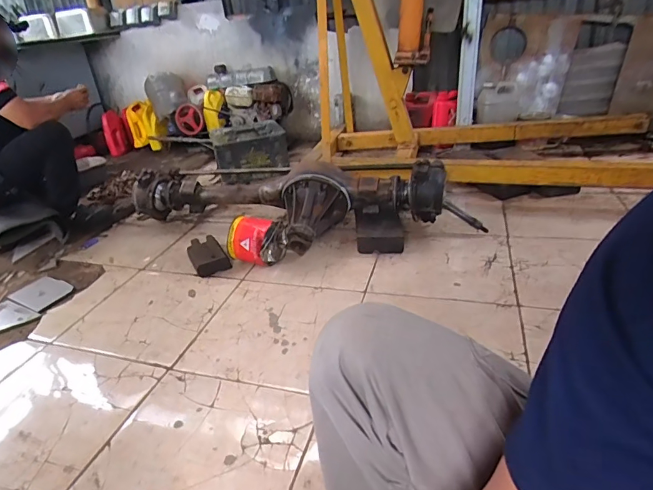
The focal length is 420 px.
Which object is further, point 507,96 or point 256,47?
point 256,47

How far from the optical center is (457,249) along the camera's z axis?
4.699 feet

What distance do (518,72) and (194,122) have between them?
1796 mm

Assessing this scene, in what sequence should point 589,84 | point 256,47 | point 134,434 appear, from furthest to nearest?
1. point 256,47
2. point 589,84
3. point 134,434

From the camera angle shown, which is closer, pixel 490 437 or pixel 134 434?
pixel 490 437

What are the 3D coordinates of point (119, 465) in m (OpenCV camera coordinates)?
(-0.404, 0.429, 0.802)

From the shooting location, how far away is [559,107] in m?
2.21

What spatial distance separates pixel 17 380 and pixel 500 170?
5.343 ft

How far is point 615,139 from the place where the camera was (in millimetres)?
1942

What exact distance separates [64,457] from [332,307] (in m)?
0.69

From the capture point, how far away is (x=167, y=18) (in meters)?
2.40

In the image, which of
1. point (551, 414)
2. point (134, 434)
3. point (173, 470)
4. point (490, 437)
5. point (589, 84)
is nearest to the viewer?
point (551, 414)

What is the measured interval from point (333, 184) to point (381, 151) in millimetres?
898

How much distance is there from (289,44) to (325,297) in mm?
1792

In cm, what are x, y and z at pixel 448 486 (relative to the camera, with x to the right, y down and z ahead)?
(10.3, 20.6, 36.9)

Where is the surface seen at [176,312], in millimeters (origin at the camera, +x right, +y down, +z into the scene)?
(-447, 202, 1239)

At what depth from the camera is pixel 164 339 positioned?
1.15 metres

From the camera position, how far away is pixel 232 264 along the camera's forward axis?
144.8 cm

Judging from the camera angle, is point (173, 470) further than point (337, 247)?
No

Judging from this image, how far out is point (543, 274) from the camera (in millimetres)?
1265

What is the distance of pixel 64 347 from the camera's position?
114.2 centimetres

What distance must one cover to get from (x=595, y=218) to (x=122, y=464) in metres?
1.54

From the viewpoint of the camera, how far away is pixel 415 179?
1.45 meters
